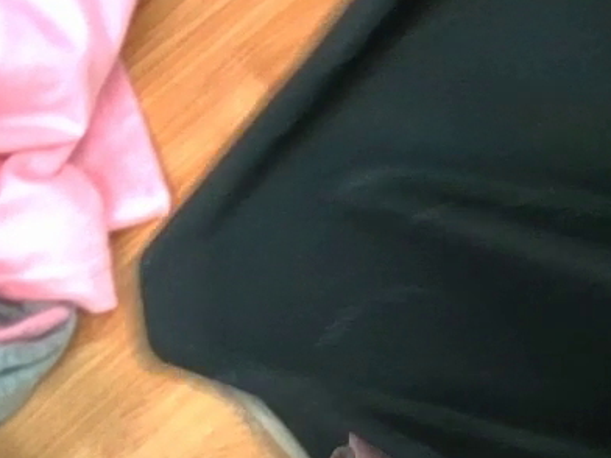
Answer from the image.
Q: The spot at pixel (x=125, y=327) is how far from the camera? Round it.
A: About 41 centimetres.
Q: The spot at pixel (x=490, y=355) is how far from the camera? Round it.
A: About 10 centimetres.
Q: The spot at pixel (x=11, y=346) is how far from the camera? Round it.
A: About 36 centimetres.
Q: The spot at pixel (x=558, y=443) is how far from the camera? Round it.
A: About 10 centimetres.
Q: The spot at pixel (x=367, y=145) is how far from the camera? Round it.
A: About 10 centimetres.
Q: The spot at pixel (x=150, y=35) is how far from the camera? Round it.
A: About 45 centimetres.
